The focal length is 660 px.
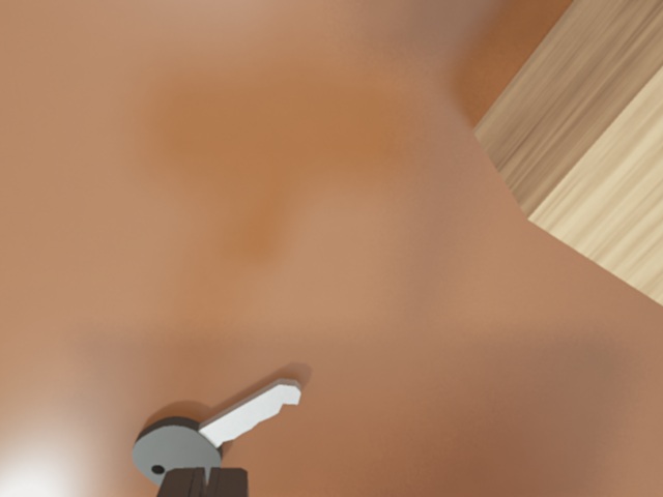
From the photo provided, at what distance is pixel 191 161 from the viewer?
0.15 meters

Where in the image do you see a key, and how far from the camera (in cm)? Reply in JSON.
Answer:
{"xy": [207, 436], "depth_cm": 18.0}

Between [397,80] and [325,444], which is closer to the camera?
[397,80]

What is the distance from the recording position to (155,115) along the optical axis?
14.1 centimetres

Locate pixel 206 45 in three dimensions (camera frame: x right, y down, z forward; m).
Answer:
(-0.026, -0.042, 0.134)

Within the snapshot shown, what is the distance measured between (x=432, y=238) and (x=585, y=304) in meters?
0.04

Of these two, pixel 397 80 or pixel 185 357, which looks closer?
pixel 397 80

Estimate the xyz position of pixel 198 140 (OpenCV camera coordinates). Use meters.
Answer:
(-0.029, -0.024, 0.144)

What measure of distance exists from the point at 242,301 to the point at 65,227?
0.149 feet

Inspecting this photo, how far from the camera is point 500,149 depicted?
0.415 ft

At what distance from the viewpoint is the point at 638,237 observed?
0.350ft

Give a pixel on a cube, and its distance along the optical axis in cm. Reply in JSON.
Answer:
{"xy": [642, 148], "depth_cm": 10.0}

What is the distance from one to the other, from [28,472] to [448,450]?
0.12 m

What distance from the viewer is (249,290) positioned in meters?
0.16

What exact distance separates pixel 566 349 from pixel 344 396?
5.9 cm

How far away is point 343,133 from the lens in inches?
5.65

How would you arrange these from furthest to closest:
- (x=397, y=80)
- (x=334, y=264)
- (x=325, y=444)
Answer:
(x=325, y=444)
(x=334, y=264)
(x=397, y=80)

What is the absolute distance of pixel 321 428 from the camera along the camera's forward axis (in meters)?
0.18

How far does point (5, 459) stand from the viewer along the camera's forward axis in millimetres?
188
